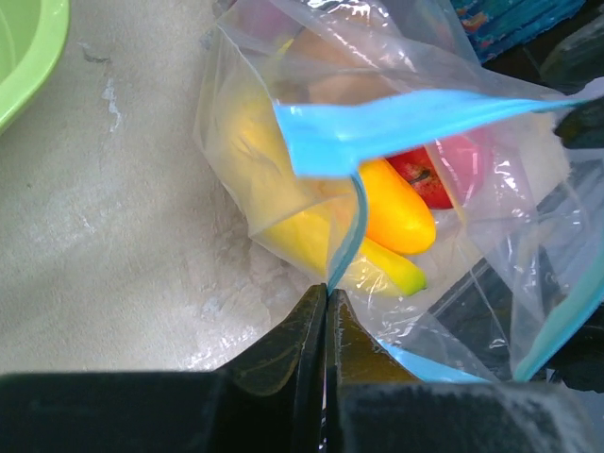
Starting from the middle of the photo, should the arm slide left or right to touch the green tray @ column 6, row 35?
left

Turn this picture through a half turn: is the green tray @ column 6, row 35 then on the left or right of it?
right

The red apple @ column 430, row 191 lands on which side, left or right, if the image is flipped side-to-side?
left

